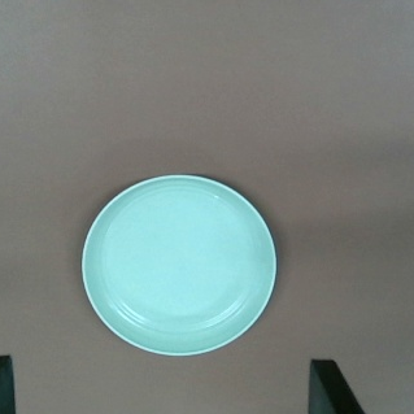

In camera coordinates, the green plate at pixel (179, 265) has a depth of 534 mm.
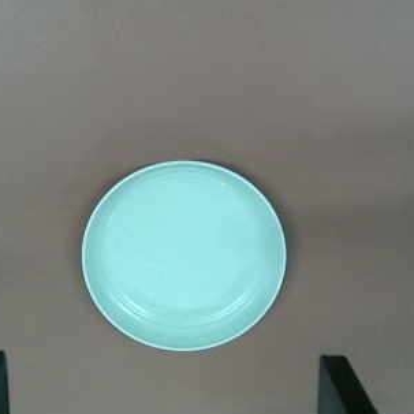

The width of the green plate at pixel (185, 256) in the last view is 199 mm.
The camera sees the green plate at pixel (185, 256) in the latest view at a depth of 534 mm.
